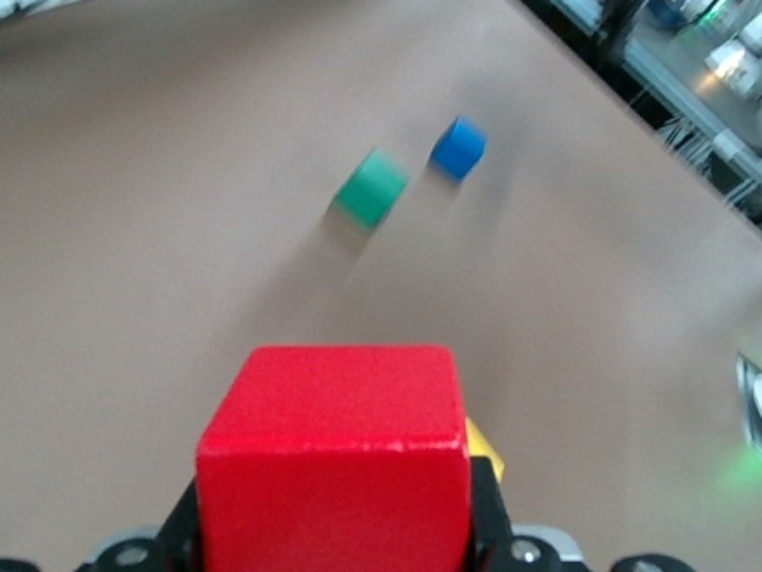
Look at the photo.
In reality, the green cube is 0.051 meters wide.
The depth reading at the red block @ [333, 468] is 0.114 meters.
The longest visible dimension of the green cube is 0.073 meters.
